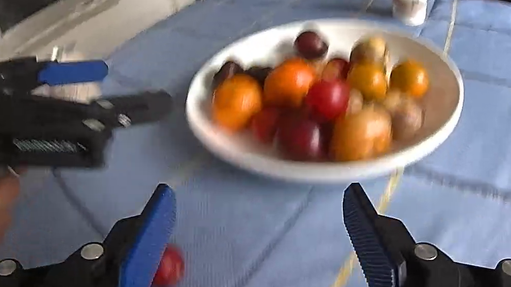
which one closer to camera, the red tomato at <265, 120> or the blue checked cloth?
a: the red tomato b: the blue checked cloth
Answer: b
Depth reading at the red fruit at <329, 97>?
a: 50.8 cm b: 32.9 cm c: 13.9 cm d: 21.4 cm
Answer: d
In this image, is the red fruit at <329, 97> narrower than 6 cm?
a: Yes b: No
Answer: a
